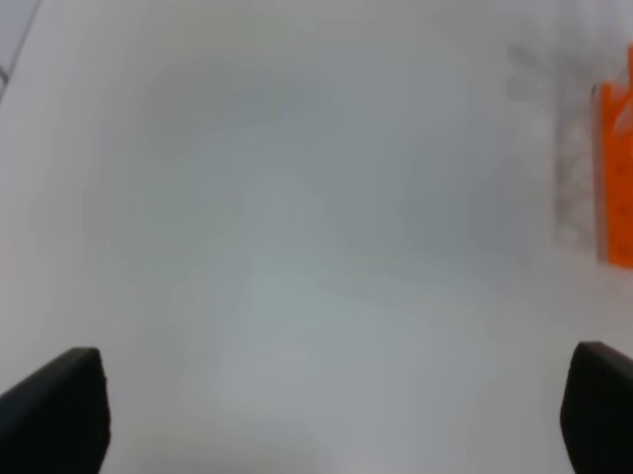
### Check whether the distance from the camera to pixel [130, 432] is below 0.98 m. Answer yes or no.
yes

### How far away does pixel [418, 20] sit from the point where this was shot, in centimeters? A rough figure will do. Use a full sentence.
Pixel [418, 20] lies at roughly 58 cm from the camera.

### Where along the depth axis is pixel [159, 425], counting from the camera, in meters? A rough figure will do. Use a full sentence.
Pixel [159, 425] has a depth from the camera of 0.41 m.

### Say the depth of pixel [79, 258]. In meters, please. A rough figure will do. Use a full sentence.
The distance from the camera to pixel [79, 258] is 0.46 m.

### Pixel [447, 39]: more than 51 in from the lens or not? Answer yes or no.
no

